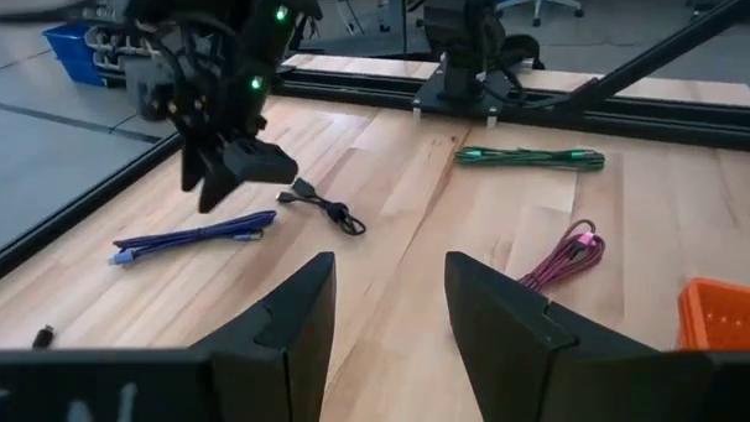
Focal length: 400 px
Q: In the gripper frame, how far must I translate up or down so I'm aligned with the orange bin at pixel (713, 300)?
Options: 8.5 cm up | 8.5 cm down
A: 8.5 cm down
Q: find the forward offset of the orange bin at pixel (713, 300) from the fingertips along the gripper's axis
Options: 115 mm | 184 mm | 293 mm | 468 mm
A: 115 mm
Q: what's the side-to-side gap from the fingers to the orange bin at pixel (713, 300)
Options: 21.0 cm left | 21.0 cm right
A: 21.0 cm right
